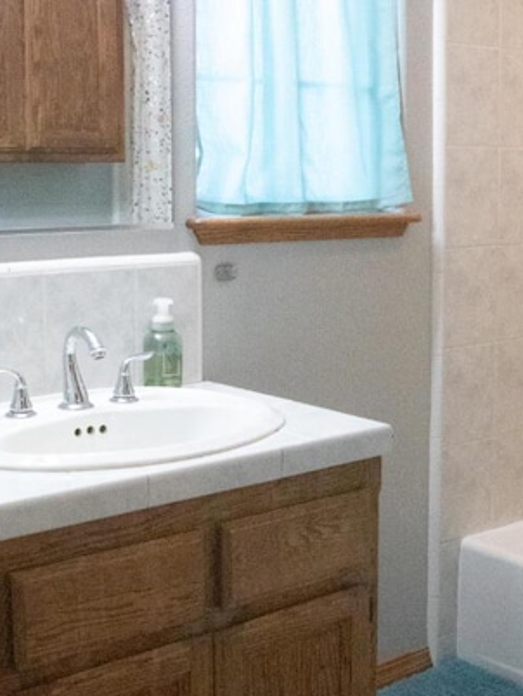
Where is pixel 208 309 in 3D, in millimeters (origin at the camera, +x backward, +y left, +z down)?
(-2456, 112, -84)

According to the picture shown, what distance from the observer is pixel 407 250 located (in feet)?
9.23

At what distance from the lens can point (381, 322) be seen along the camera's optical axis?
9.13 feet

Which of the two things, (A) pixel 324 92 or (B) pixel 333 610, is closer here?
(B) pixel 333 610

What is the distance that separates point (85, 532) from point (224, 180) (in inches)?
39.5

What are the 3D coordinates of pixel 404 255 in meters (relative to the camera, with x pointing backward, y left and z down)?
(-2.81, -0.35, -0.23)

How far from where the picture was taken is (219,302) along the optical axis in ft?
8.12

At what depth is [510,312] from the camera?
3.07m

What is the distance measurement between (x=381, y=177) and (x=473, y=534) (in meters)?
0.98

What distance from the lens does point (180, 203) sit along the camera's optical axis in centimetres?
238

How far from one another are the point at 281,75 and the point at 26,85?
0.64 metres

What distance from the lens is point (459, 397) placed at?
117 inches

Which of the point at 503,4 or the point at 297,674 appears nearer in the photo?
the point at 297,674

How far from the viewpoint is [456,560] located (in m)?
3.02

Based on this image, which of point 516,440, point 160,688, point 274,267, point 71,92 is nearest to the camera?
point 160,688

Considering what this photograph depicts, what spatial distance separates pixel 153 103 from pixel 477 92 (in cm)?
98

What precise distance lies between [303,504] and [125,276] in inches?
24.2

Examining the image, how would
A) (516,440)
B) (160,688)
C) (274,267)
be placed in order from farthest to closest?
(516,440), (274,267), (160,688)

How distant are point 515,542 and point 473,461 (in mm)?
229

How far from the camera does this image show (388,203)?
274 cm

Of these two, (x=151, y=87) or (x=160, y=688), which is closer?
(x=160, y=688)

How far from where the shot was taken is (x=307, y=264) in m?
2.62

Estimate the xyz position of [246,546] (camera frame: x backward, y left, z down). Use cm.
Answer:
(-188, 2, 32)
